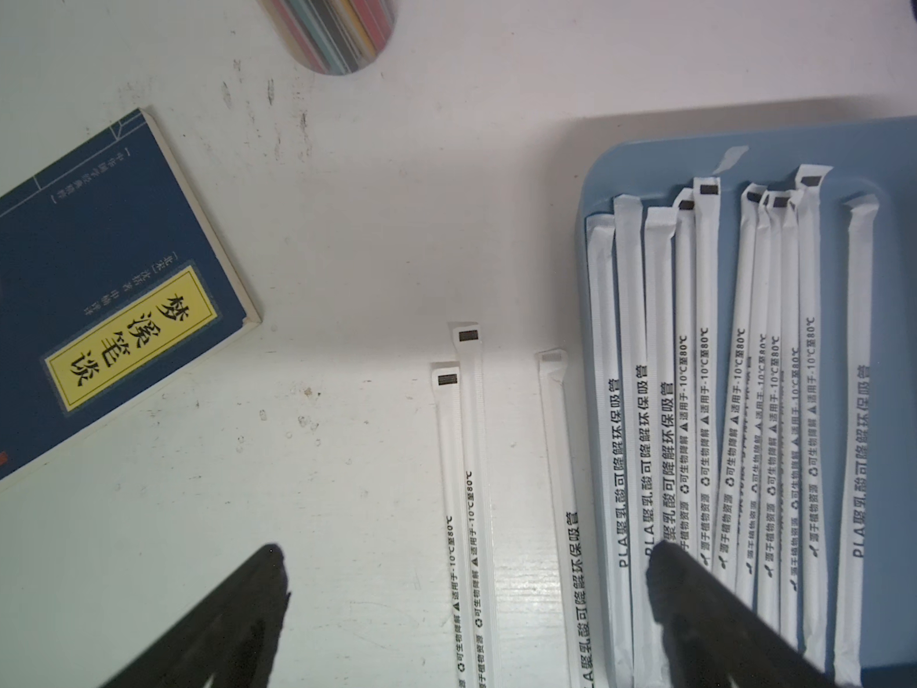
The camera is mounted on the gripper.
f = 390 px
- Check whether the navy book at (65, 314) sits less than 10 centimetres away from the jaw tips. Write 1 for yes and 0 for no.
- 0
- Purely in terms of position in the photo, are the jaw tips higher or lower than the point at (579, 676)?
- higher
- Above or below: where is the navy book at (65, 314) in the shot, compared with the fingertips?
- above
